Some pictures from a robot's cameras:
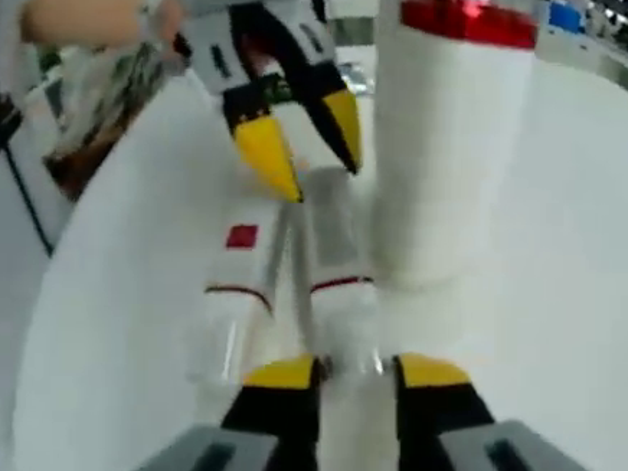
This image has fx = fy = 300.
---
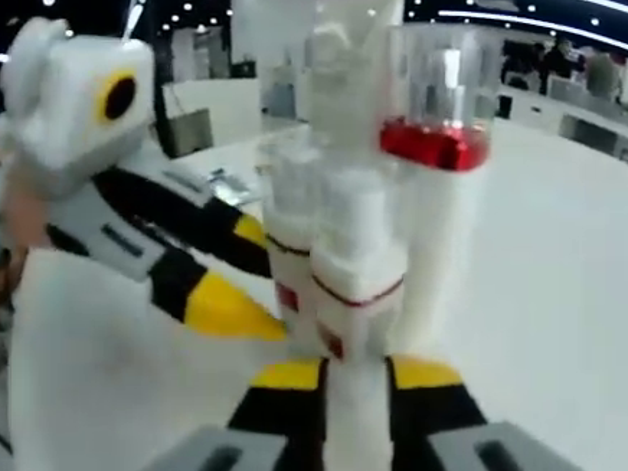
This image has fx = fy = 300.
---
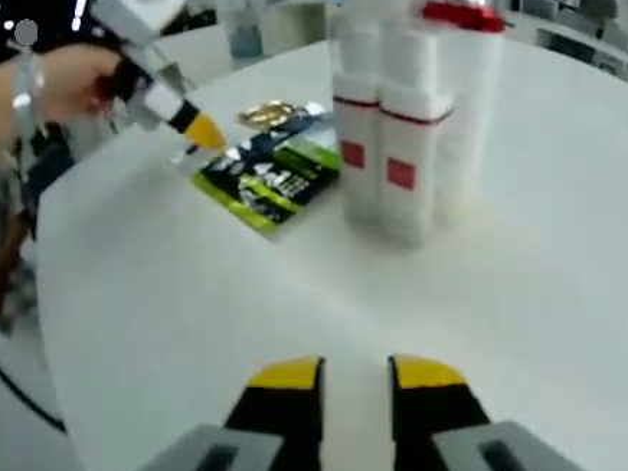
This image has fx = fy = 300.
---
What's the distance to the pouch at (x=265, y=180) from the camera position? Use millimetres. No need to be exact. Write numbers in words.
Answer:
two hundred thirty-six millimetres
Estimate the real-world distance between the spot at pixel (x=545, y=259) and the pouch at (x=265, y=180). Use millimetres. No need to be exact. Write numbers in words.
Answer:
two hundred ten millimetres
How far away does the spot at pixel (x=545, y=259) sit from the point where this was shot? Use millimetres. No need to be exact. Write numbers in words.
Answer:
one hundred forty-nine millimetres
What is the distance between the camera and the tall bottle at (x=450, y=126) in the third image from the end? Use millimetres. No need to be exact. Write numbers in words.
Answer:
seventy-five millimetres
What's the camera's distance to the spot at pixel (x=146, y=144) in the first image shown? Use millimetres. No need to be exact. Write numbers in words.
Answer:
two hundred ninety-nine millimetres
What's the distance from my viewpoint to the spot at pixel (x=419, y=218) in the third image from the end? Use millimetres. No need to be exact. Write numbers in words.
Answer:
one hundred five millimetres
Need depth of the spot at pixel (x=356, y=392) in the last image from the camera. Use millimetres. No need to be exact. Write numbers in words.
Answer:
one hundred twenty-four millimetres
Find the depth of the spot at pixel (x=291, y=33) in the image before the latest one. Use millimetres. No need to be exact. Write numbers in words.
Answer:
three thousand six hundred ninety-eight millimetres
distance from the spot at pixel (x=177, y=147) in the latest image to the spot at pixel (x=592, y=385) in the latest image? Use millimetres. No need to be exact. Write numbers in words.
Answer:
four hundred twenty-two millimetres
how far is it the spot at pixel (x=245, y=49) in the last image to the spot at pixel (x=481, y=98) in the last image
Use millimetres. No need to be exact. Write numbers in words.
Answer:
four thousand two hundred twenty millimetres
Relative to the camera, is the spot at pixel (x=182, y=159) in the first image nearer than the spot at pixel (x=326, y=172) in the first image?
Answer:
no
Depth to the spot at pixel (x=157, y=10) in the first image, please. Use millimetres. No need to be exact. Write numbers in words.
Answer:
one hundred fifty-eight millimetres
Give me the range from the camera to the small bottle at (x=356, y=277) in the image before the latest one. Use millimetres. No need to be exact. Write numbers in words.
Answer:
ninety-three millimetres
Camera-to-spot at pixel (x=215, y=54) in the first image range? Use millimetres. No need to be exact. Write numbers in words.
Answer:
one hundred thirty-nine millimetres
